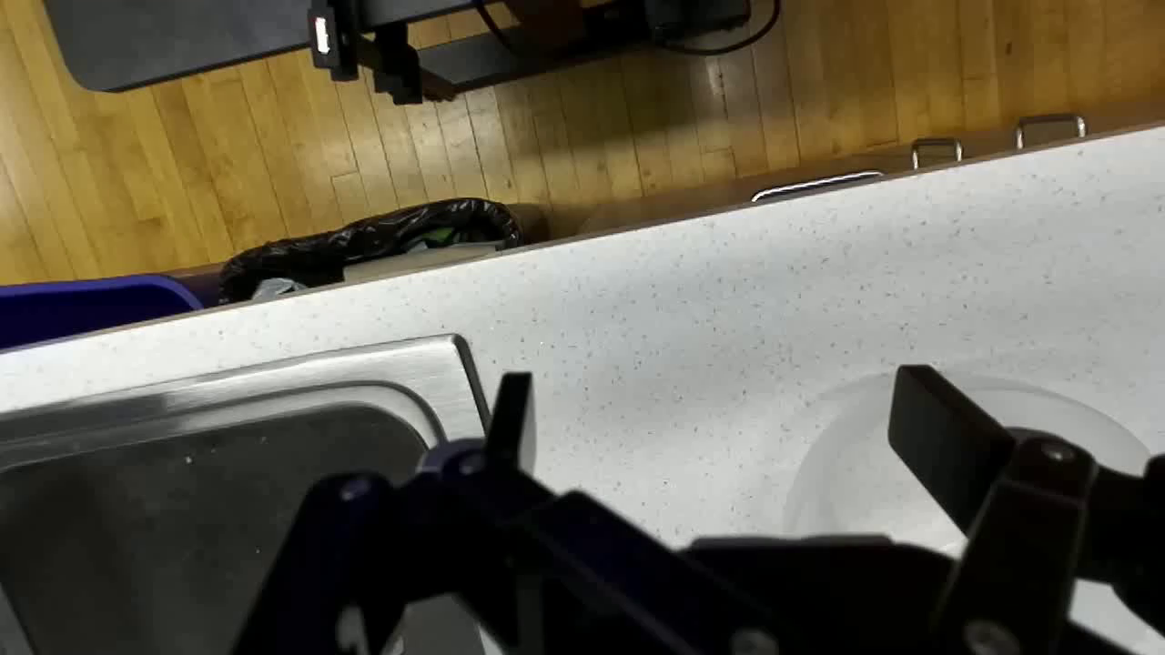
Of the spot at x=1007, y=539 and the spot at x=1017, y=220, the spot at x=1017, y=220 is lower.
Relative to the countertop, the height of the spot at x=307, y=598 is 34.1 cm.
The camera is 41.1 cm above the countertop.
